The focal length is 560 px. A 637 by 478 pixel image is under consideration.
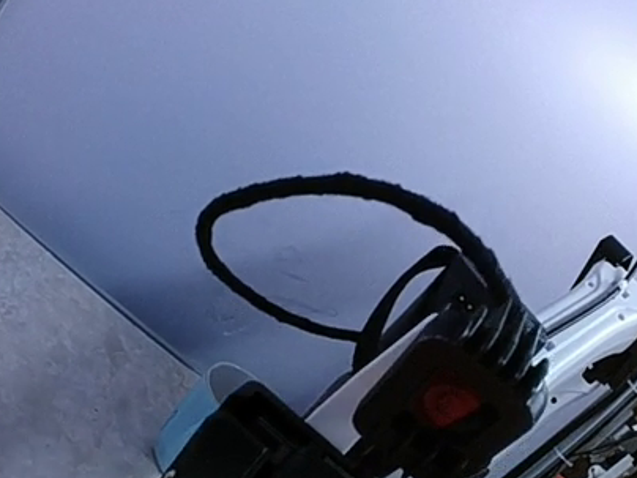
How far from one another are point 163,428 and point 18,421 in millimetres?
140

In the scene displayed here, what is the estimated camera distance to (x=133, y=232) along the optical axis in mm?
705

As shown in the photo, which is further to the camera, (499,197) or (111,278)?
(111,278)

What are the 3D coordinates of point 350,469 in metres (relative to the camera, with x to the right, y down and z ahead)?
(0.012, 0.074, 0.170)

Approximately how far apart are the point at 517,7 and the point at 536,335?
58.7cm

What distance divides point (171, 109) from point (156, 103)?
0.066 ft

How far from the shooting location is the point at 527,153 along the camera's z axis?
0.642 metres

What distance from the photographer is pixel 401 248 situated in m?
0.685

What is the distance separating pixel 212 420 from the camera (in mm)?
157

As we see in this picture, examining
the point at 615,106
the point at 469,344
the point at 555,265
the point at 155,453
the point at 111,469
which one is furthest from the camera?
the point at 555,265

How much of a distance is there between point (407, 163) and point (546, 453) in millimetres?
471

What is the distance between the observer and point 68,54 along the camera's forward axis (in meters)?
0.647

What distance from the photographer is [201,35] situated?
63.3 cm

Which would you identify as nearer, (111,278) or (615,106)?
(615,106)

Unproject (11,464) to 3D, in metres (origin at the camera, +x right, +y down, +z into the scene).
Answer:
(-0.241, 0.178, 0.368)

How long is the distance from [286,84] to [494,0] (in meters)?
0.269

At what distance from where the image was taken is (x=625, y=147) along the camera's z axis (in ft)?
2.061

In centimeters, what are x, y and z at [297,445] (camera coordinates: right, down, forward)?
(-0.6, 6.7, 17.2)

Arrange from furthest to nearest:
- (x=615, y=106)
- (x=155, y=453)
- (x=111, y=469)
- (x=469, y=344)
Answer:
(x=615, y=106) → (x=155, y=453) → (x=111, y=469) → (x=469, y=344)

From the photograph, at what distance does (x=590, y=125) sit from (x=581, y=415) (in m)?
0.408

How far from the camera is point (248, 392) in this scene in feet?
0.580

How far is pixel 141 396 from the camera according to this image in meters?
0.551

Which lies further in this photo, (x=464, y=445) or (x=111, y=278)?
(x=111, y=278)
